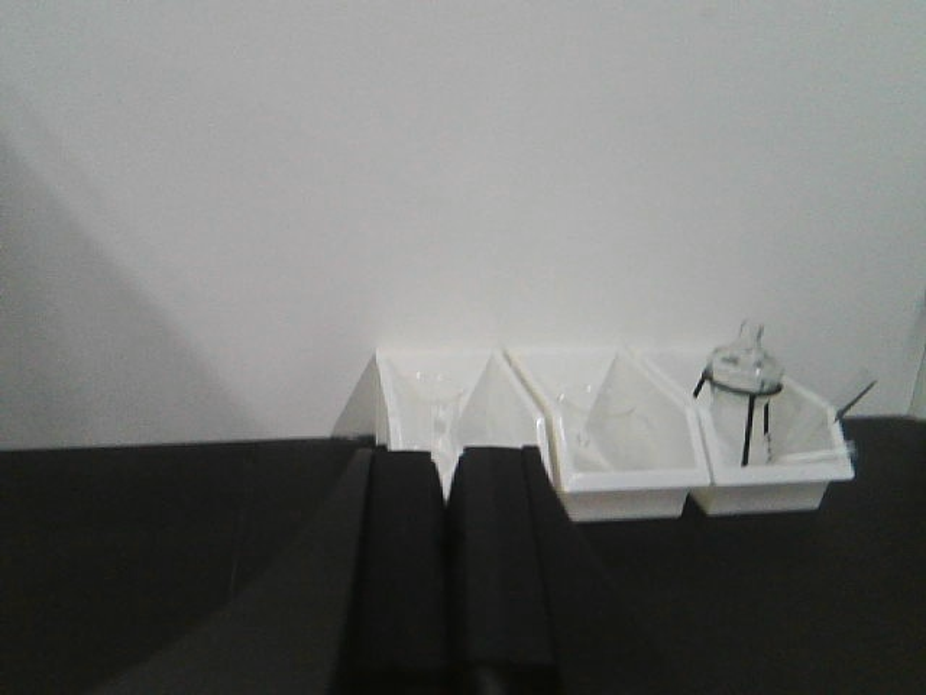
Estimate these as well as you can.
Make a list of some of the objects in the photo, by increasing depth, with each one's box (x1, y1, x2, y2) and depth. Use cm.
white plastic bin: [641, 349, 854, 515]; 78.0 cm
white plastic bin: [508, 346, 709, 521]; 79.4 cm
white plastic bin: [375, 349, 550, 495]; 83.7 cm

